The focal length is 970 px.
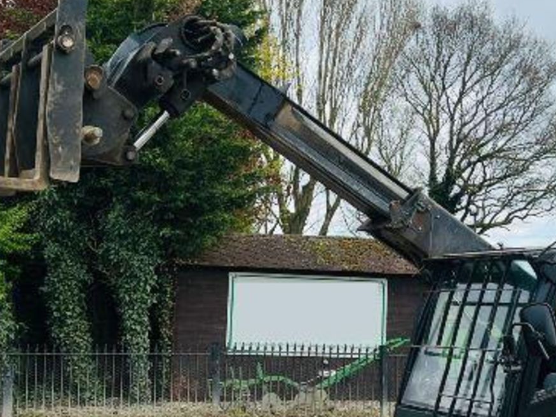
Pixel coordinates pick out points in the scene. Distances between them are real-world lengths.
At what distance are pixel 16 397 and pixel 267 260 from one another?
16.7 ft

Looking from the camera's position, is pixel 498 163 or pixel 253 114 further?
pixel 498 163

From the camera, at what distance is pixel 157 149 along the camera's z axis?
14.9m

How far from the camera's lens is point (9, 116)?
5.88m

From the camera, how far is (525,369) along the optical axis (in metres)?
5.32

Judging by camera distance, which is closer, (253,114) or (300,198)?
(253,114)

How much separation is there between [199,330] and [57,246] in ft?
9.53

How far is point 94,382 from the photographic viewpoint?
48.0 ft

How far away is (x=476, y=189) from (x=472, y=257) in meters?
26.8

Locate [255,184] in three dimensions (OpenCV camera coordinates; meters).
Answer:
(-0.39, -0.40, 16.52)

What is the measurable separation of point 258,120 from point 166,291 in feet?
32.7

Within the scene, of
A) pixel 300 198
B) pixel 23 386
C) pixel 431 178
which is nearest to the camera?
pixel 23 386

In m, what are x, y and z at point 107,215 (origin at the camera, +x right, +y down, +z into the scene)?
(-2.68, 0.11, 15.31)

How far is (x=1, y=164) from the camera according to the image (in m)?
5.87

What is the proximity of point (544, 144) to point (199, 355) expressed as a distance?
20.8 metres

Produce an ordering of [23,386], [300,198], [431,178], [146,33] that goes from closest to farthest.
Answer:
[146,33], [23,386], [300,198], [431,178]

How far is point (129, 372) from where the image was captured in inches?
589

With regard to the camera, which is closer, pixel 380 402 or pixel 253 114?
pixel 253 114

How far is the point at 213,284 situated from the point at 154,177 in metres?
2.48

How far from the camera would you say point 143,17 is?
1580 cm

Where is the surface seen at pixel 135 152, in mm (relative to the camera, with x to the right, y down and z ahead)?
(-866, -335, 5918)

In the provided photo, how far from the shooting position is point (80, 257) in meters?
15.3

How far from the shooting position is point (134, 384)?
48.8 feet
